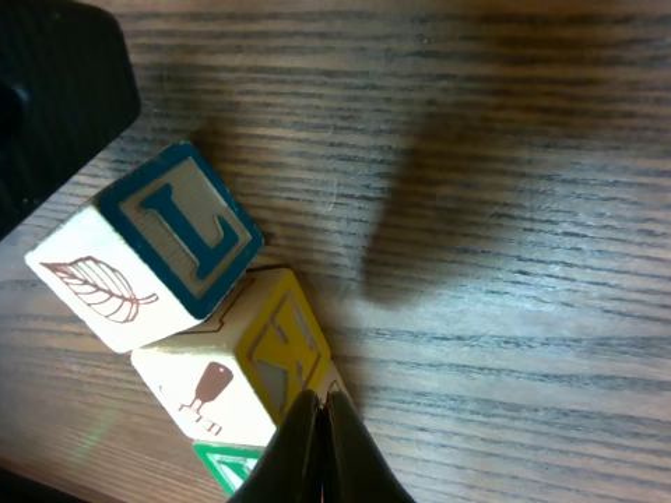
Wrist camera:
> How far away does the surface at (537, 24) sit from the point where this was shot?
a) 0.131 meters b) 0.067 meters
b)
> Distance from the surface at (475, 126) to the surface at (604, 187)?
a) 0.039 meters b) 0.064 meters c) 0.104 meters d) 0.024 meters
d)
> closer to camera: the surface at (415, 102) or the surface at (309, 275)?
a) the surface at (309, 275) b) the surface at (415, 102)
b)
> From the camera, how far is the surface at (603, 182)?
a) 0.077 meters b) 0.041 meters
a)
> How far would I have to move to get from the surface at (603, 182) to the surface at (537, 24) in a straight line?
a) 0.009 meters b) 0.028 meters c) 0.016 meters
b)
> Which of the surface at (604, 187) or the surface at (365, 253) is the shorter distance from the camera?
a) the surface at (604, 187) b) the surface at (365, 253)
a)
